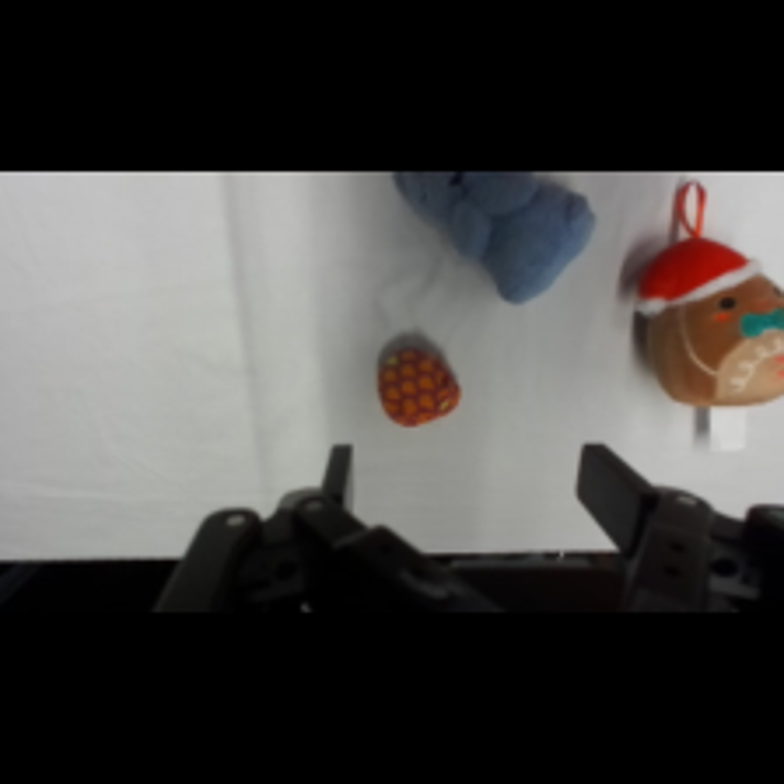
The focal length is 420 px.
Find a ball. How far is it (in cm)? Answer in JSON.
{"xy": [418, 383], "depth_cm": 34.0}
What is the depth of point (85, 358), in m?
0.38
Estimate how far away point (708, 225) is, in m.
0.32
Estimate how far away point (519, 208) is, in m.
0.27
